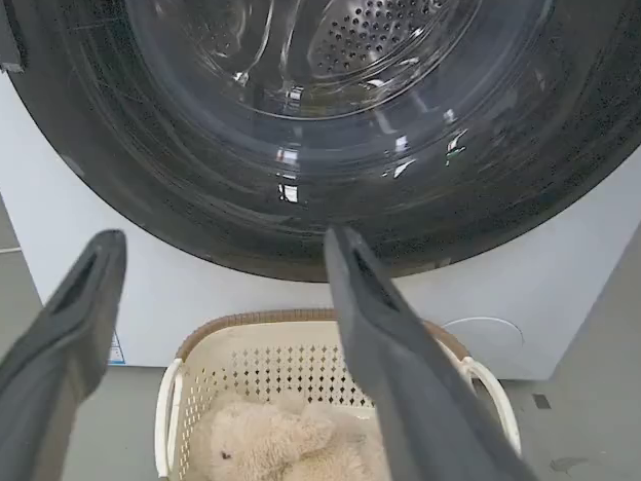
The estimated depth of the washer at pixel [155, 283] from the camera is 51.9 cm.
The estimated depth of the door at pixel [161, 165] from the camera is 40.0 cm.
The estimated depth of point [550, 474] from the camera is 59.8 cm.
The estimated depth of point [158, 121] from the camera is 39.6 cm.
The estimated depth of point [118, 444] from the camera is 56.8 cm.
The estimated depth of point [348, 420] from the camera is 51.8 cm.
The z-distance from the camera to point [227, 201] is 42.5 cm.
